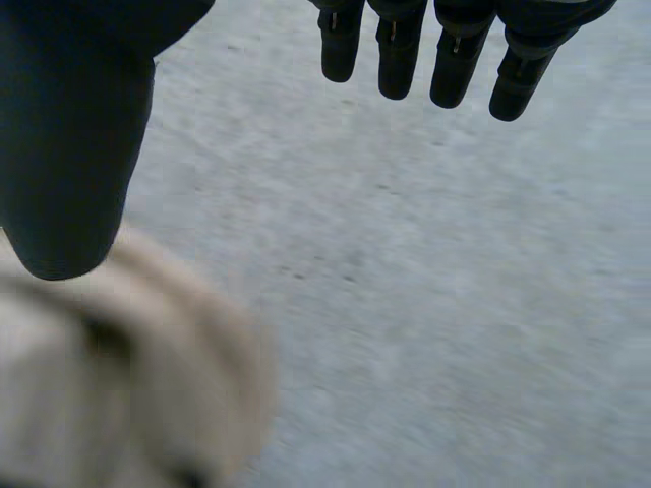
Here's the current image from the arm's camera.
Query: What's the 3D distance pixel [640, 358] to pixel [193, 75], in millimetres? Digits only.
Result: 821
Query: what's the real distance pixel [578, 123] to pixel [381, 443]
(in millimetres) Digits only.
Result: 582
Query: depth of pixel [578, 123]
(in millimetres) Digits only.
Result: 619
